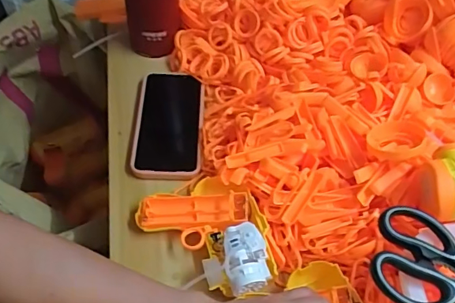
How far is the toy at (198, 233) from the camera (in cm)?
45.6
